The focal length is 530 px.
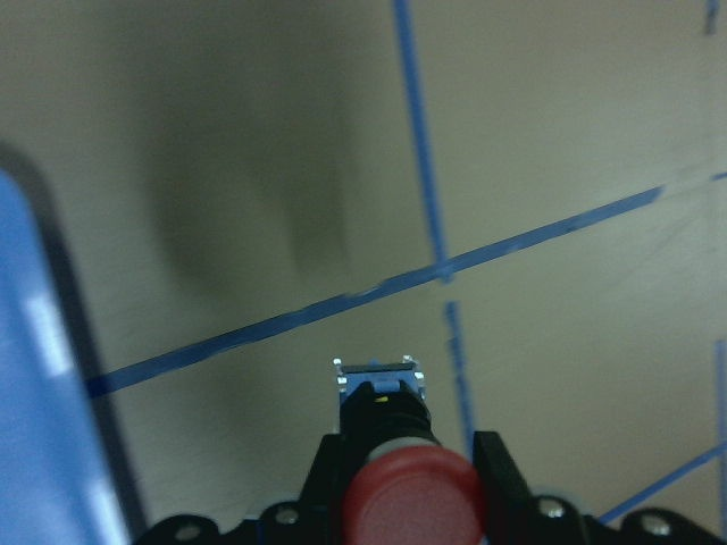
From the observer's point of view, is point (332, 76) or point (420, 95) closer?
point (332, 76)

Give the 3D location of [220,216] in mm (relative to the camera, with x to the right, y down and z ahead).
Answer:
(-78, -31, 281)

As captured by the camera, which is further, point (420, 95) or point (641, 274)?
point (641, 274)

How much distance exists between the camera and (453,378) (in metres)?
0.353

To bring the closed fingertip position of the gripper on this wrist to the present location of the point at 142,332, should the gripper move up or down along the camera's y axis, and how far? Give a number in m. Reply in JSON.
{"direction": "up", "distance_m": 0.028}

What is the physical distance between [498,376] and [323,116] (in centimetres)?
21.0

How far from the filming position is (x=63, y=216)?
25.3cm

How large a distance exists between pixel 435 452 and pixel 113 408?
209 mm

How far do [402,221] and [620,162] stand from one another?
0.180 metres

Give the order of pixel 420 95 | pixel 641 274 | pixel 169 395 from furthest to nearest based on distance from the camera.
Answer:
pixel 641 274 → pixel 420 95 → pixel 169 395

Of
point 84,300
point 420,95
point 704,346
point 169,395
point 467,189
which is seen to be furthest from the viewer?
point 704,346

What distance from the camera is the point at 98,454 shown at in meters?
0.273

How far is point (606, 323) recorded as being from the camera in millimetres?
399

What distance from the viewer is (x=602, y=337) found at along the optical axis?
1.312ft

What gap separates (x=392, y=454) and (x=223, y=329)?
18.3cm

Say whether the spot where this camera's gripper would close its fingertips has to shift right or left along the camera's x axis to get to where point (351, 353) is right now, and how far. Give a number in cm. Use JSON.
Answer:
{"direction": "left", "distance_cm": 2.2}

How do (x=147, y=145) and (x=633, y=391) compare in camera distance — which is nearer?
(x=147, y=145)

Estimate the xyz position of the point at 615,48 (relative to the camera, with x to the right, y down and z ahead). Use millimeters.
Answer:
(173, -157, 365)

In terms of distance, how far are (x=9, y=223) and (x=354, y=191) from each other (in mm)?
173

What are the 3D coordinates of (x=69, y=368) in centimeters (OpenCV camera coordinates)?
(-14.8, 4.7, 26.2)

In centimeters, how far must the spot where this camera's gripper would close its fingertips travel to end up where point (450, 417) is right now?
20.4

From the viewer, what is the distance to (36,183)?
247mm

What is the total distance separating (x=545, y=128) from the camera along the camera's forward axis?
0.353 meters

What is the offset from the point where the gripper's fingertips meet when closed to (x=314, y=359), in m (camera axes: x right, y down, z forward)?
(-0.044, -0.007, 0.152)

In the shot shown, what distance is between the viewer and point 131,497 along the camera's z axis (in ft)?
0.927

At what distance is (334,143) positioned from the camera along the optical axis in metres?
0.299

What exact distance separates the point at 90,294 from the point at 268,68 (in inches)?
5.83
